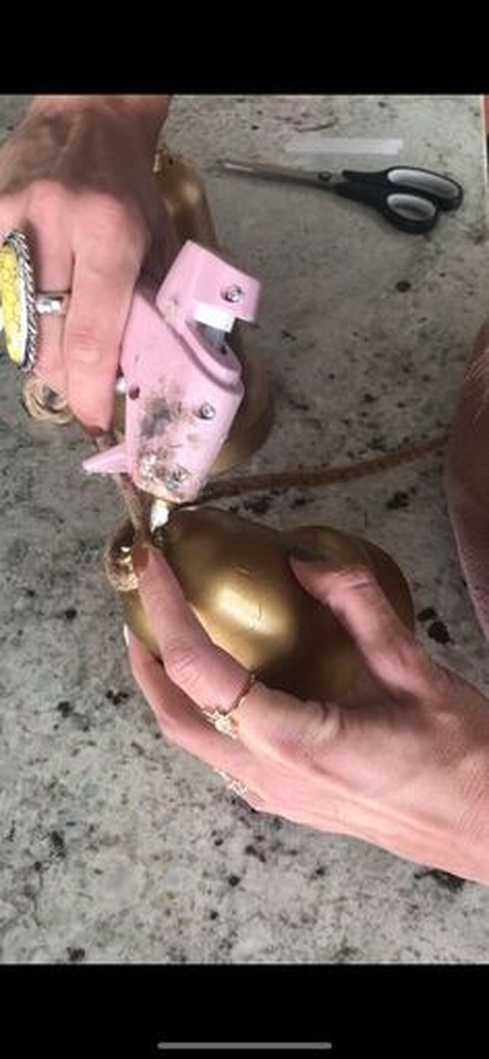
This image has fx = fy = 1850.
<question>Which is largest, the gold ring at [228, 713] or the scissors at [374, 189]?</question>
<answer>the scissors</answer>
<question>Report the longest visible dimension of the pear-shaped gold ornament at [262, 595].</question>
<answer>11.6 centimeters</answer>
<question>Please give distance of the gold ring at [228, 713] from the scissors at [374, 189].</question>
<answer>38.5 centimeters</answer>
